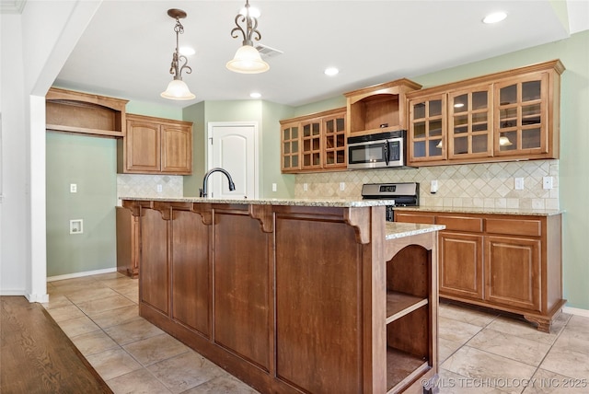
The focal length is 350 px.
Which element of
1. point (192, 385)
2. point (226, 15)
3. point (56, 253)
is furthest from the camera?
point (56, 253)

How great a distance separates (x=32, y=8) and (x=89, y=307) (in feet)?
9.47

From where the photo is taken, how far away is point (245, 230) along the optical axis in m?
1.98

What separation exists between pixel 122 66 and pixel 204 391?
135 inches

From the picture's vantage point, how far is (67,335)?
2.67 metres

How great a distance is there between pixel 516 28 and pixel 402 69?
3.89ft

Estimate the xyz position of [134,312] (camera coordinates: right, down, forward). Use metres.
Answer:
(-1.46, 1.06, 3.21)

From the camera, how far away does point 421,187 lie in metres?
4.12

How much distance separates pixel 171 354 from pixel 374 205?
5.92ft

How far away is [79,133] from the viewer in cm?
459

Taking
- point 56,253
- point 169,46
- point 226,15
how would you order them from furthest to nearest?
1. point 56,253
2. point 169,46
3. point 226,15

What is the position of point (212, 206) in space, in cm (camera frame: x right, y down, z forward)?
(-52, 6, 220)

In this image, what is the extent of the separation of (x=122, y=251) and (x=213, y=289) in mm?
3174

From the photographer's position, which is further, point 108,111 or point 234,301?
point 108,111

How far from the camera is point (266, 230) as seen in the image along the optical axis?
5.86 feet

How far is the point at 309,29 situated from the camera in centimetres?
299

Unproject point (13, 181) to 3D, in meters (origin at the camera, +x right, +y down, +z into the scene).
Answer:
(-3.00, -0.16, 3.74)

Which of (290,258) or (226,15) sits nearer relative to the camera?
(290,258)

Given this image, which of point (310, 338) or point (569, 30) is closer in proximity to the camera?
point (310, 338)

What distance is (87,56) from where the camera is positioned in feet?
11.6

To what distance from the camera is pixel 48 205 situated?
4.43 metres

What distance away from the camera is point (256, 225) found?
1.91m

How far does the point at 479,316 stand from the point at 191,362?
8.05 ft
